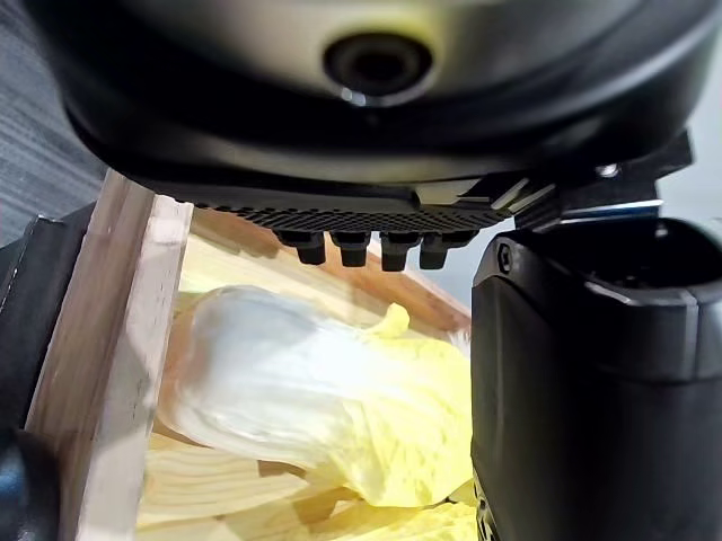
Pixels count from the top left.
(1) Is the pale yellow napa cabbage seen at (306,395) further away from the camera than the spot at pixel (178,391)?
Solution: yes
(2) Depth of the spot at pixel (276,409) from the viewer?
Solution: Around 133 mm.
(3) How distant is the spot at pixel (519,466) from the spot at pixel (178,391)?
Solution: approx 108 mm
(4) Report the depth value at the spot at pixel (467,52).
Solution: The camera is 40 mm from the spot at pixel (467,52).
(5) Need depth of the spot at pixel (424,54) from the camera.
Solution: I'd say 40 mm.
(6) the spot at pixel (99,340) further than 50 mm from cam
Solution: yes
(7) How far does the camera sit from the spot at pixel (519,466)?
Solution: I'd estimate 63 mm.
